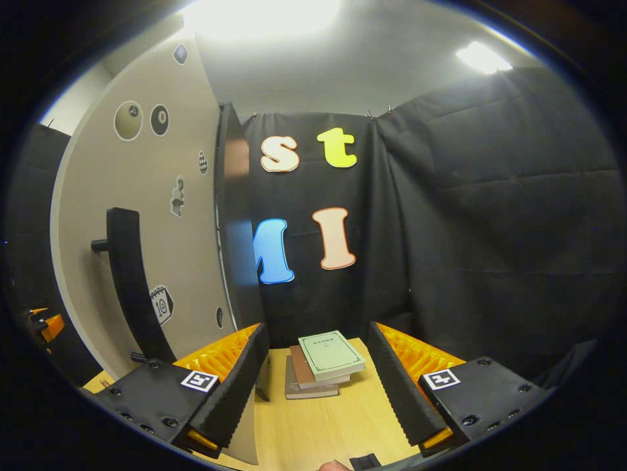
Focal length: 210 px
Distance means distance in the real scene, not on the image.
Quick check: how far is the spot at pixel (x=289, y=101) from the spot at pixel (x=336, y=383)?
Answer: Best guess: 61.0 in.
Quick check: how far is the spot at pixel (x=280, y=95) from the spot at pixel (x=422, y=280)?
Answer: Best guess: 56.2 in.
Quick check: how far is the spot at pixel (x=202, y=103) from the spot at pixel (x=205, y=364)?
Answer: Best guess: 18.3 in.
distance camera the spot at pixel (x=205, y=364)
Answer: It's about 3.0 in away.
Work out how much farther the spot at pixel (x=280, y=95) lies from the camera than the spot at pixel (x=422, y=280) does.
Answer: Estimated 8.9 in.
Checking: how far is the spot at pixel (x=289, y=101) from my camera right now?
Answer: It's 40.7 in away.
